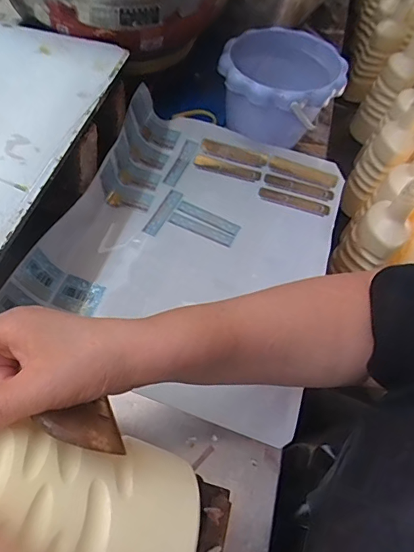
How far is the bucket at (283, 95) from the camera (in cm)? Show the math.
Edges: (217, 69), (348, 69)
Actual size ≈ 18.1 cm
Size in the image = 348 - 217 = 131 px
Focal length ≈ 440 px
Distance from the camera = focal length · actual size / size in the image = 440 · 18.1 / 131 = 60.8 cm
